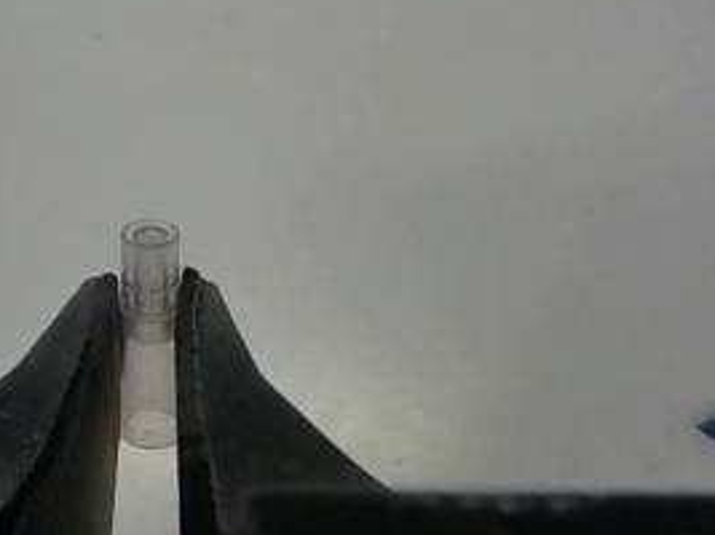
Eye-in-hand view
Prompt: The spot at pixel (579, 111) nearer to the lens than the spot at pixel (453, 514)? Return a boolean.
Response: false

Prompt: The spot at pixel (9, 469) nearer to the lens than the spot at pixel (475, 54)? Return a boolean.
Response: true

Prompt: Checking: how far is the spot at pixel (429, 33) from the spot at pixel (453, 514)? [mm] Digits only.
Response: 522

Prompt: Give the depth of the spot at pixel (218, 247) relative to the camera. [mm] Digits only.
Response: 545

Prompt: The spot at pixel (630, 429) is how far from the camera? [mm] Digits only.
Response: 477

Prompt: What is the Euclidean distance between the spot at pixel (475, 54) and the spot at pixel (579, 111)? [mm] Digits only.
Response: 59

